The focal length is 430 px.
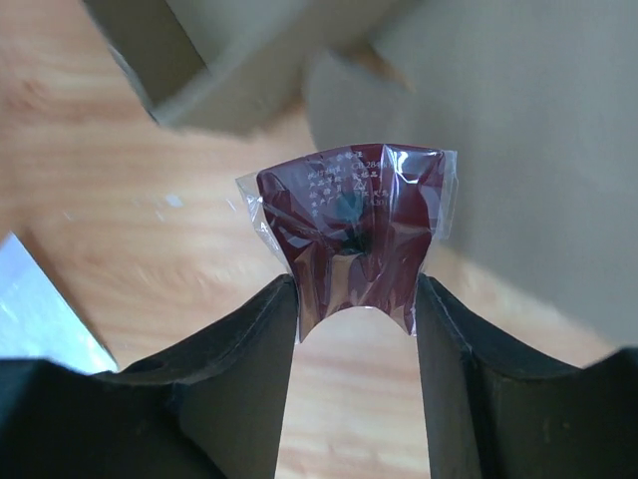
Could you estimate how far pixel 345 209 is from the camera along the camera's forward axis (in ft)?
0.468

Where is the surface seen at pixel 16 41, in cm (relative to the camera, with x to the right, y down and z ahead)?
(-19.0, -12.5, 28.4)

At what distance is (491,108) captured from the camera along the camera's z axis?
0.194 m

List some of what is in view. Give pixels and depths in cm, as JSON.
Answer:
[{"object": "cardboard panel", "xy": [585, 150], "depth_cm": 18.3}]

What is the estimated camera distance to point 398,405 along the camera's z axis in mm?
227

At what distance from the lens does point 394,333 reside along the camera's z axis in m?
0.223

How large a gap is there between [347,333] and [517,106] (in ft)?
0.467

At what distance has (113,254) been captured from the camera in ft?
0.910

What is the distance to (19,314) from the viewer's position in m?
0.302

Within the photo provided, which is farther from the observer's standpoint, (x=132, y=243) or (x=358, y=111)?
(x=132, y=243)

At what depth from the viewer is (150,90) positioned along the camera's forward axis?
19.3 centimetres

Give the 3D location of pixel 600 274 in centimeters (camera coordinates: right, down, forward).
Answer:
(13.1, 1.6, 18.7)

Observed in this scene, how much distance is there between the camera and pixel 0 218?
0.999 ft

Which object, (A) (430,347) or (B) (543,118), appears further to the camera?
(B) (543,118)

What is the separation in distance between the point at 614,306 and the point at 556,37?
4.96 inches

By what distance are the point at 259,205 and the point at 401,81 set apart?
0.106 m

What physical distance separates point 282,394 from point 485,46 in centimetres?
17.4

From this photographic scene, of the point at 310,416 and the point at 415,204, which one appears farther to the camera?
the point at 310,416
